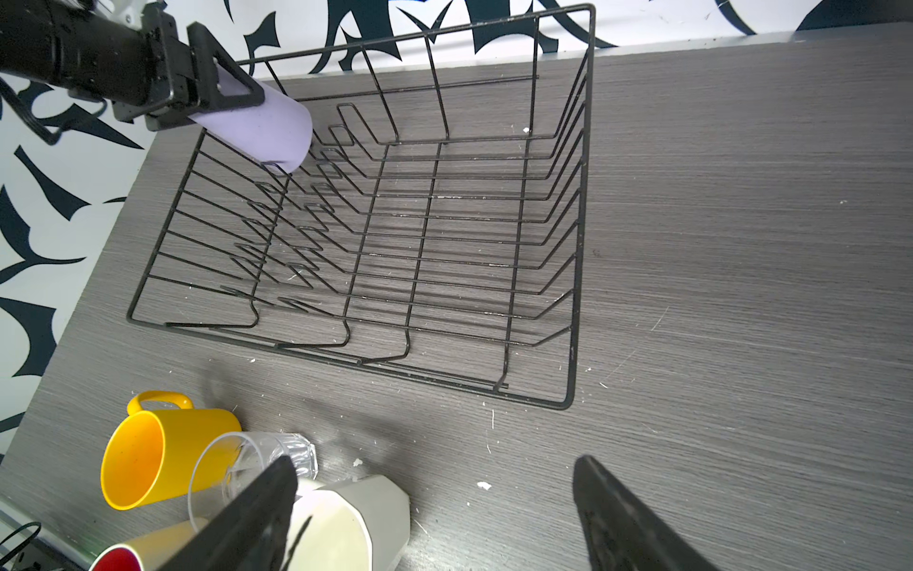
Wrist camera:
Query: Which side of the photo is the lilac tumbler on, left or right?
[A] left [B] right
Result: [A]
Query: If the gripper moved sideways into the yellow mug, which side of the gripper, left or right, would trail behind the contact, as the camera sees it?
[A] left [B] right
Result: [B]
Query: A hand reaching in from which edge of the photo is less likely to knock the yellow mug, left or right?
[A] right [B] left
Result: [A]
